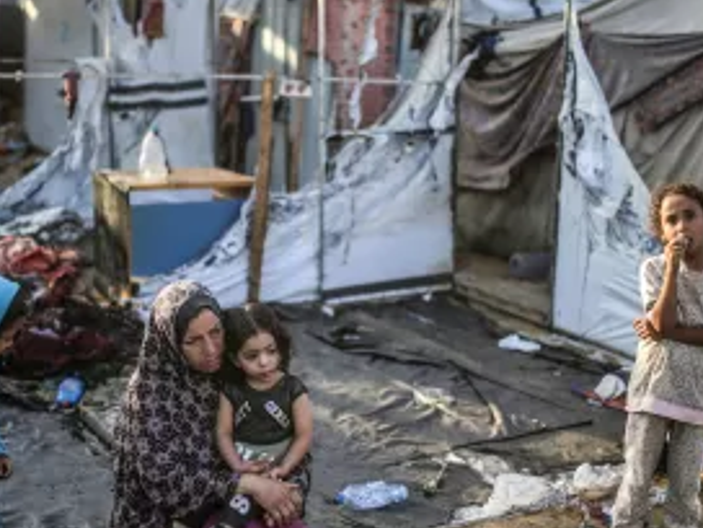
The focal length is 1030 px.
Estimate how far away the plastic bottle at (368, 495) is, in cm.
502.7
